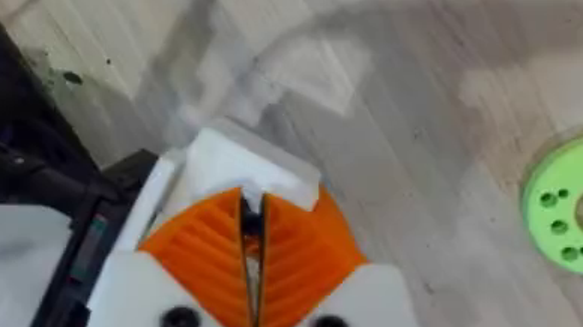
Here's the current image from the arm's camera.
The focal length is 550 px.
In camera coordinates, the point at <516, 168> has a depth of 37.2 centimeters.
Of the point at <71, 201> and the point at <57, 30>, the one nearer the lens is the point at <71, 201>.
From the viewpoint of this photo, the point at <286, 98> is 38.0 centimeters away.
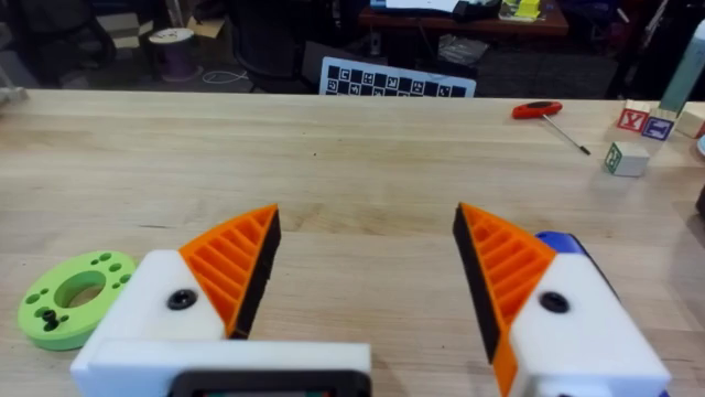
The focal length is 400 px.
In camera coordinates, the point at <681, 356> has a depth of 30.2 centimeters.
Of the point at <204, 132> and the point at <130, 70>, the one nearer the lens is the point at <204, 132>.
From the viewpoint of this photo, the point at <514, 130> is 56.0 centimeters away.
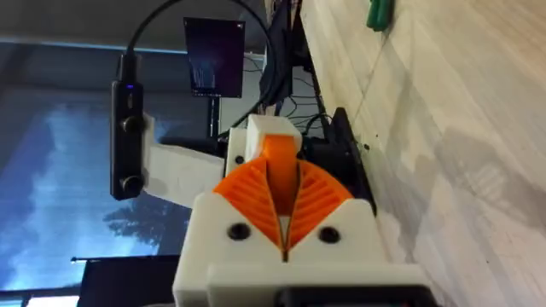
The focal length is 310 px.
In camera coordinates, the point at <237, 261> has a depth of 12.6 centimeters.
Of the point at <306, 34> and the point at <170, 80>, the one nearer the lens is the point at <306, 34>.
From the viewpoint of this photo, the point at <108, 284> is 171.5 centimeters away.
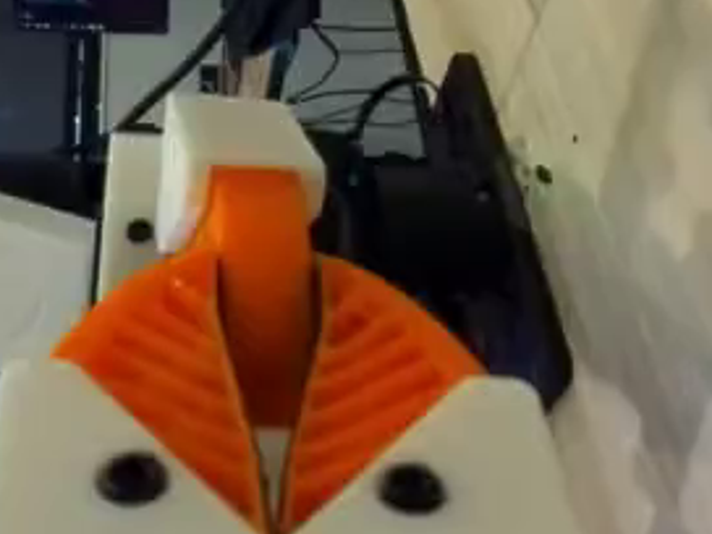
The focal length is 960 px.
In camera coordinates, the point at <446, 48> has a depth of 57.1 centimeters.
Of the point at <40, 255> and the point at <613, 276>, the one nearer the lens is the point at <40, 255>.
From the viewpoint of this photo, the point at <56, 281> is 29.6 centimeters away.
